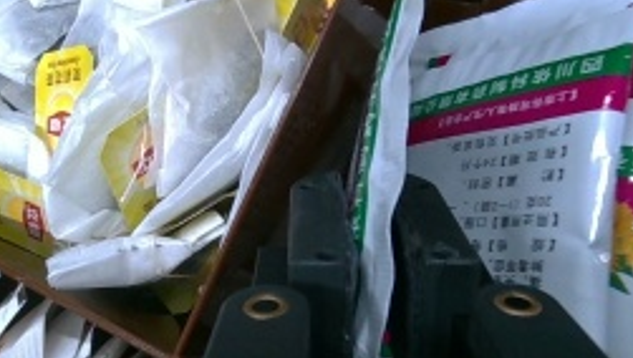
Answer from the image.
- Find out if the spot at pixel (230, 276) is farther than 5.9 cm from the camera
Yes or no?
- Yes.
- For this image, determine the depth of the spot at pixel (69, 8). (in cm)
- Around 15.6 cm.
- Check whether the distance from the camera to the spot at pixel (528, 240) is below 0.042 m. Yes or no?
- No.
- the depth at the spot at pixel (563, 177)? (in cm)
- 9.9 cm.
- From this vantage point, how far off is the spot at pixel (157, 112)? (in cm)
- That's 12.5 cm.
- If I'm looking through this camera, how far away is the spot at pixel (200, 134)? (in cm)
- About 12.6 cm from the camera.
